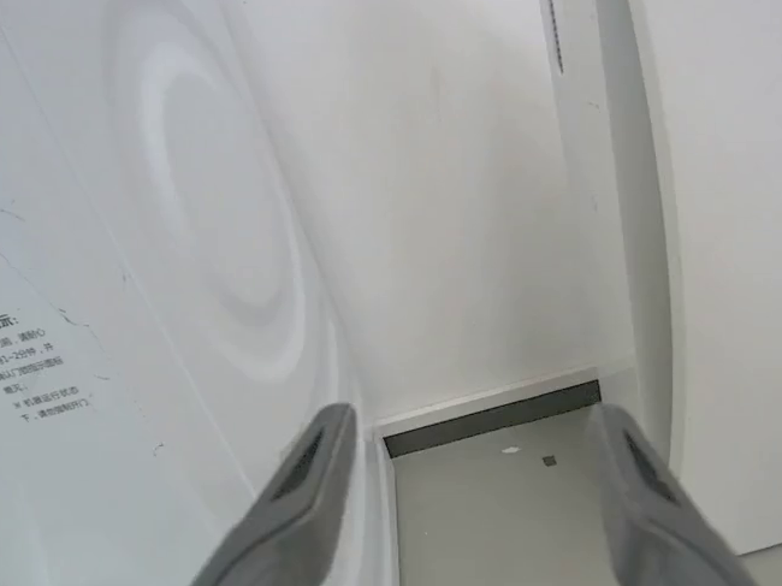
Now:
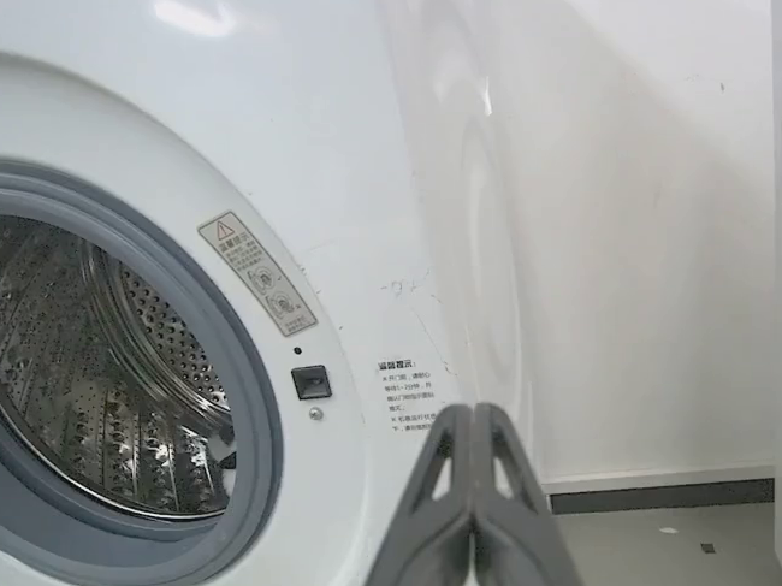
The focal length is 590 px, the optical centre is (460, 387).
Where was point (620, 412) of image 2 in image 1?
[441, 337]
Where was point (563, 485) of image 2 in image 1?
[396, 425]
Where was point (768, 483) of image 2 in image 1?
[594, 385]
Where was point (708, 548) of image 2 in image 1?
[549, 460]
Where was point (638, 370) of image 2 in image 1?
[451, 288]
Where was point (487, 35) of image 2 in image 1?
out of view
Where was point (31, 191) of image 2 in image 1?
out of view
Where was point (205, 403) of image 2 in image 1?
out of view
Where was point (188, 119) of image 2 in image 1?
out of view
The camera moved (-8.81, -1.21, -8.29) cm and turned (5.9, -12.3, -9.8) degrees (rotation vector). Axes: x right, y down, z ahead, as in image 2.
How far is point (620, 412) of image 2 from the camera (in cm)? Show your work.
Match in image 1: (441, 337)
Lens distortion: small
Without the rotation = (441, 337) rotated by (-5.9, 12.3, 9.8) degrees = (572, 406)
Disparity in x = 572 − 620 = -48 px
Pixels from centre = 572 − 460 = 112 px
Depth = (focal length × move right − pixels from centre × move ahead) ÷ disparity = (590 × (-8.81) − 112 × (-8.29)) ÷ (-48) = (-5197.9 − (-928.48)) ÷ (-48) = -4269.42 ÷ (-48) = 88.9 cm
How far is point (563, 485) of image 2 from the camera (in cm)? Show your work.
Match in image 1: (396, 425)
Lens distortion: small
Without the rotation = (396, 425) rotated by (-5.9, 12.3, 9.8) degrees = (512, 486)
Disparity in x = 512 − 563 = -51 px
Pixels from centre = 512 − 460 = 52 px
Depth = (focal length × move right − pixels from centre × move ahead) ÷ disparity = (590 × (-8.81) − 52 × (-8.29)) ÷ (-51) = (-5197.9 − (-431.08)) ÷ (-51) = -4766.82 ÷ (-51) = 93.5 cm
